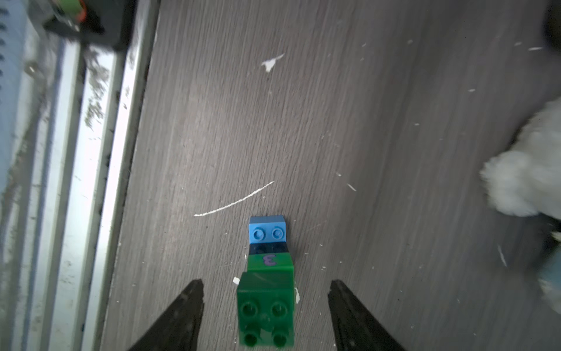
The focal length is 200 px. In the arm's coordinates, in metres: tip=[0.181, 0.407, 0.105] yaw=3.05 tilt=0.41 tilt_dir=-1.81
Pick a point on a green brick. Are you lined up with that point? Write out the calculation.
Green brick: pixel (267, 309)
Where the gripper would land: (266, 235)
Offset right in the image ≈ -0.001 m
Offset up in the image ≈ -0.019 m
Image right, in the arm's axes = (cos(yaw), sin(yaw)) = (cos(3.05), sin(3.05)) = (-0.996, 0.091)
Image up, in the arm's axes = (-sin(yaw), cos(yaw)) = (-0.091, -0.996)
Move = offset right · image right + offset up · image up = -0.001 · (-0.996, 0.091) + (-0.019) · (-0.091, -0.996) = (0.003, 0.019) m
New position = tip + move = (0.181, 0.407) + (0.003, 0.019) = (0.184, 0.426) m
Length of the move = √(0.003² + 0.019²) = 0.019 m
Lined up (within 0.02 m)? 0.019 < 0.02, so yes
